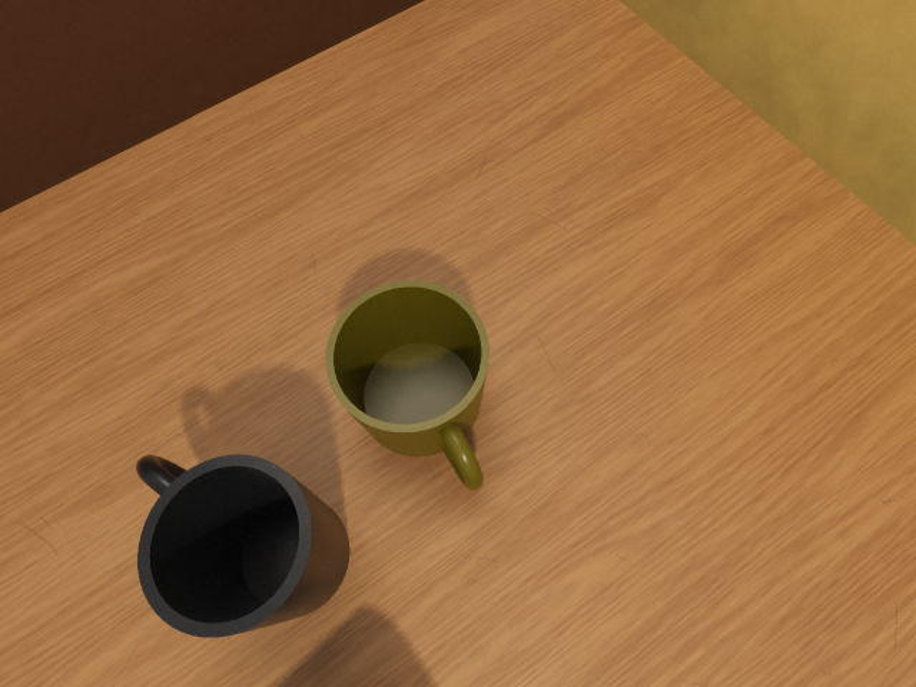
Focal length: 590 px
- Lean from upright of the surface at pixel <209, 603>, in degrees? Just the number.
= 2
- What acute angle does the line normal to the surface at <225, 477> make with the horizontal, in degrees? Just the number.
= 1
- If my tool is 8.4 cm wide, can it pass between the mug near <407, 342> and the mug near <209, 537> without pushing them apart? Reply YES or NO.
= NO.
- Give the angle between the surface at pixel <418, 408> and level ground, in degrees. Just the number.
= 0
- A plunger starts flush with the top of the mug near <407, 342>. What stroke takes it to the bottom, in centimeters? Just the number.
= 6.6
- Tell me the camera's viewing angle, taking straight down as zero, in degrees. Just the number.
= 23
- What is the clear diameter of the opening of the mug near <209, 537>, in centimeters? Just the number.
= 6.0
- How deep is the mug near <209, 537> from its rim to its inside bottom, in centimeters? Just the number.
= 9.1
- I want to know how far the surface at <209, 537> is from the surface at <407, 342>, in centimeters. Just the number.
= 15.3
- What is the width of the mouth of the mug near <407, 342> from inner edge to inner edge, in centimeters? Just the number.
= 7.4
